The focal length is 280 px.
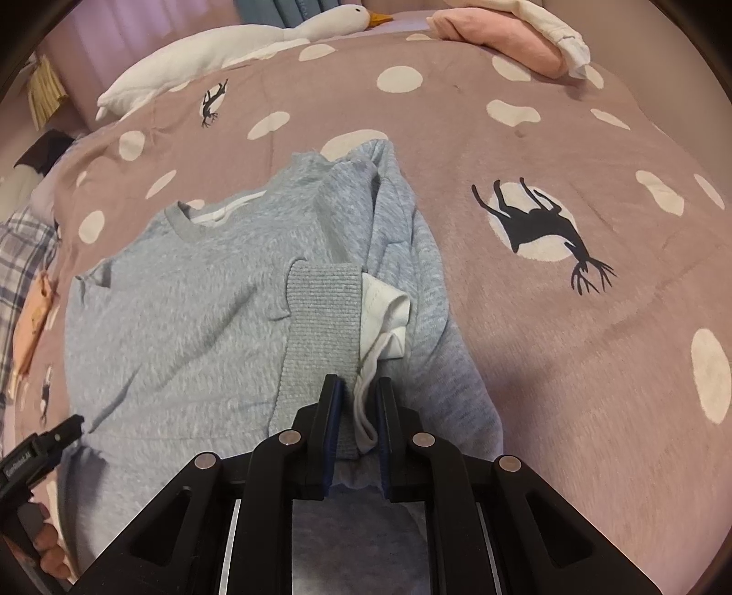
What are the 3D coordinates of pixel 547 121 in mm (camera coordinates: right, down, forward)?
(208, -220, 215)

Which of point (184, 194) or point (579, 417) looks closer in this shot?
point (579, 417)

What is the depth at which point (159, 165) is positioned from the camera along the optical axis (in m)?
0.361

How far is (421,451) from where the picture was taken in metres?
0.069

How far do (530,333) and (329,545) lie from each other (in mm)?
136

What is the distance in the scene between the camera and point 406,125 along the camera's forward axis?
24.5 cm

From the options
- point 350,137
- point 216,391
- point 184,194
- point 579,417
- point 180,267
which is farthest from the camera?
point 184,194

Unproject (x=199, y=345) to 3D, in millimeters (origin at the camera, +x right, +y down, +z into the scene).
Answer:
(-98, 18, 146)

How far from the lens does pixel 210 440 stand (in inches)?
4.50

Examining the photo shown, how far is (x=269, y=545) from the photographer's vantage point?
3.9 cm

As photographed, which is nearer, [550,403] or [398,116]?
[550,403]

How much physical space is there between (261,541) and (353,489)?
72 mm

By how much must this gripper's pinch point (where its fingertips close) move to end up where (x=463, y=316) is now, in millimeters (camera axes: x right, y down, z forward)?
(48, -35, 7)

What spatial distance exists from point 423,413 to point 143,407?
0.164 metres

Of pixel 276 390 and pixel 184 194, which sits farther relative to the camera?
pixel 184 194

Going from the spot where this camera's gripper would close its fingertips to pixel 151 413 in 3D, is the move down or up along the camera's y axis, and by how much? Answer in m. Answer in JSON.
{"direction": "down", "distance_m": 0.023}

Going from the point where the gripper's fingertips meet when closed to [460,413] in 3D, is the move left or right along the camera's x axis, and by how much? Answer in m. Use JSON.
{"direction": "right", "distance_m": 0.036}

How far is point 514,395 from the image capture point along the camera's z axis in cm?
11.2

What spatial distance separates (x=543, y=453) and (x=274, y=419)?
12.0 cm

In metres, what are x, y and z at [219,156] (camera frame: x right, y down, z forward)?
(-0.205, -0.222, 0.315)

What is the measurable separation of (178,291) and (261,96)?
370mm

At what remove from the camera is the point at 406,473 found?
0.212 feet

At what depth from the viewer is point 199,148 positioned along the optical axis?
34.5 cm

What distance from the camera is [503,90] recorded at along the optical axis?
0.856 feet

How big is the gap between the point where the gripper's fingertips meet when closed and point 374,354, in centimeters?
2.8

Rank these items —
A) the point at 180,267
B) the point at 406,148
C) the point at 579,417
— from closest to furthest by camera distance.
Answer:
the point at 579,417
the point at 180,267
the point at 406,148

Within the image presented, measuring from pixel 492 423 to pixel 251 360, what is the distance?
11.5 centimetres
